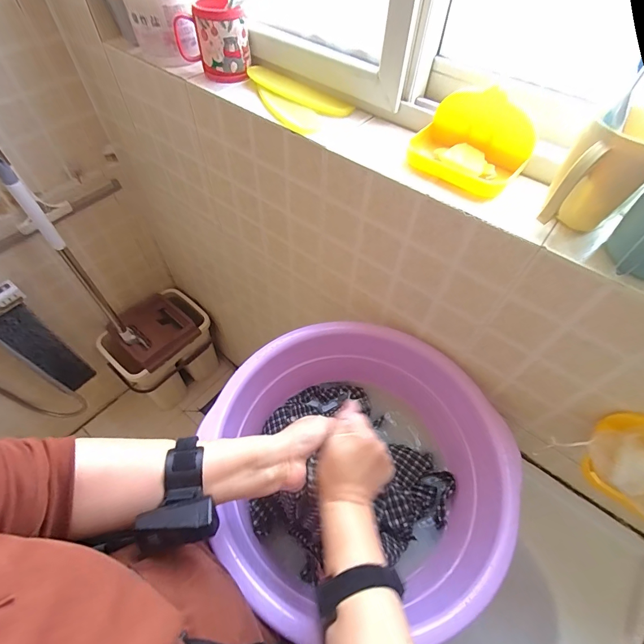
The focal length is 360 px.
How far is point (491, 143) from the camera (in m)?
0.411
